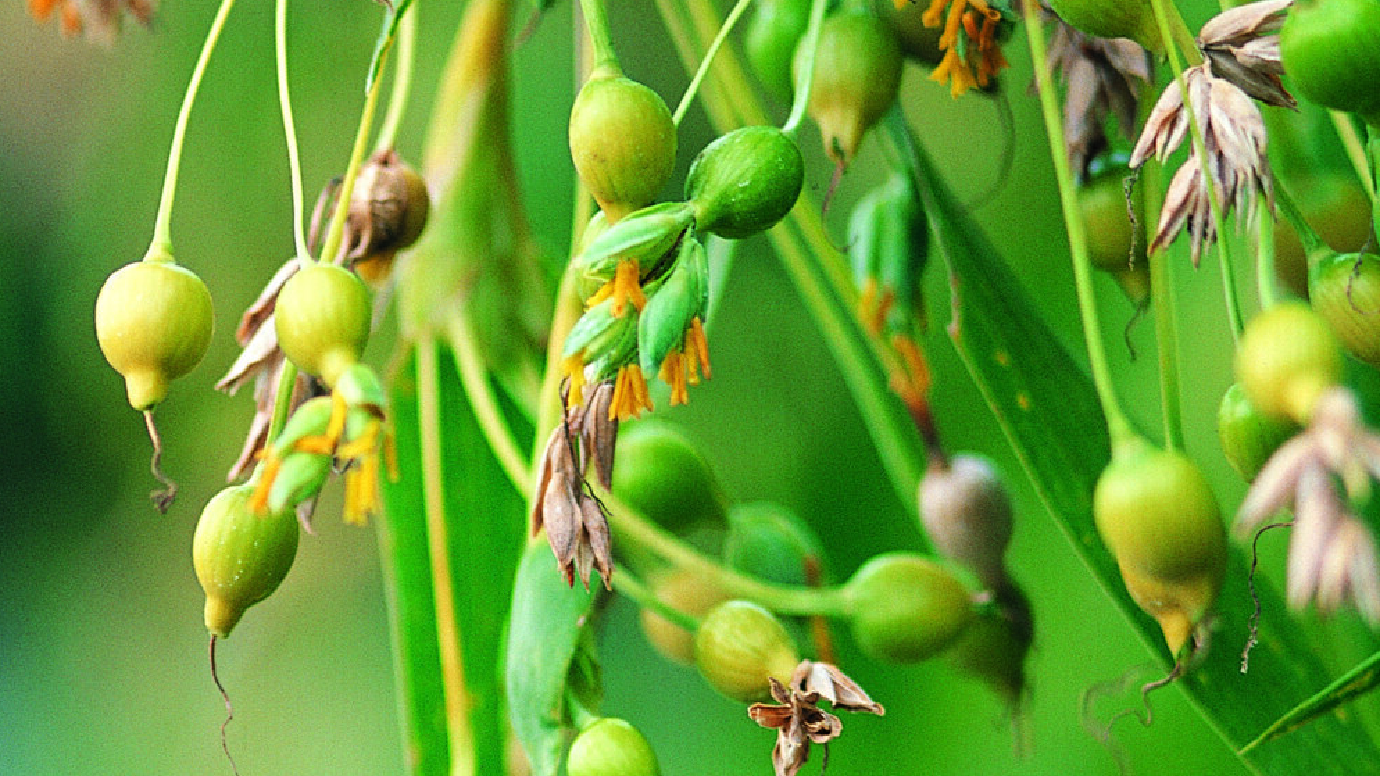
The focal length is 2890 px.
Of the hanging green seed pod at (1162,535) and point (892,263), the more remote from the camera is point (892,263).
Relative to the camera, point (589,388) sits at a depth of 15 centimeters.
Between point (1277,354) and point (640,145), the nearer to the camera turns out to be point (1277,354).
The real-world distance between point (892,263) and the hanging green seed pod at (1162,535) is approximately 5 centimeters.
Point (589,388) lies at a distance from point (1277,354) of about 4 centimeters.
